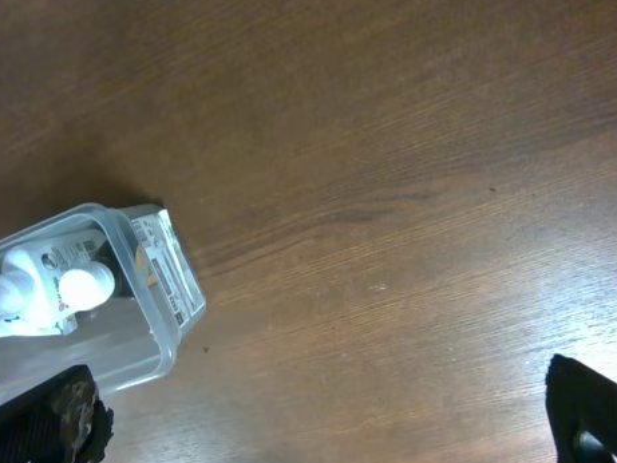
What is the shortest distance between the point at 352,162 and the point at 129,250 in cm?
18.4

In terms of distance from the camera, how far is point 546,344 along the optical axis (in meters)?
0.362

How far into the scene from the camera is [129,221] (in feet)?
1.009

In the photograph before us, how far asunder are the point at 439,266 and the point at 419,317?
0.048 metres

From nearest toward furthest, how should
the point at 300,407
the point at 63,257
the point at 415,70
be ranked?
the point at 63,257 → the point at 415,70 → the point at 300,407

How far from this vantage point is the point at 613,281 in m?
0.343

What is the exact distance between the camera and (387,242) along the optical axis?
365 mm

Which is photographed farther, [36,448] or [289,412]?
[289,412]

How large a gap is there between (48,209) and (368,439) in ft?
1.222

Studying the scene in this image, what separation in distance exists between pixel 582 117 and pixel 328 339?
270 mm

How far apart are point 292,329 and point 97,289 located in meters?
0.174

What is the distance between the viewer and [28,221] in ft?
1.363

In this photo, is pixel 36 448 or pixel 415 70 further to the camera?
pixel 415 70

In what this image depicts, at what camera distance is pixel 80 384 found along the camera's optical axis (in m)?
0.081

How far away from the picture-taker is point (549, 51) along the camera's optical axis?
0.318 m

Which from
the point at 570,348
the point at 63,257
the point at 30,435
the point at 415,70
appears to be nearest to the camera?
the point at 30,435

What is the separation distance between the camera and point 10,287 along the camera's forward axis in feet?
0.972

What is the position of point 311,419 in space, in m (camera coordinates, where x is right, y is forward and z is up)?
(0.003, 0.411, -0.178)

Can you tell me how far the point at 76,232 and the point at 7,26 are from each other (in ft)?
0.719

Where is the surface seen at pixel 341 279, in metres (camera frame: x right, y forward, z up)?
(0.029, 0.378, -0.041)

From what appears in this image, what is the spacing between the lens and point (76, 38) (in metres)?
0.372

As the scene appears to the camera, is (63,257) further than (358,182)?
No

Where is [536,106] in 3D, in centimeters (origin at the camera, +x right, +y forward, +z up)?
(17.2, 32.7, 9.4)
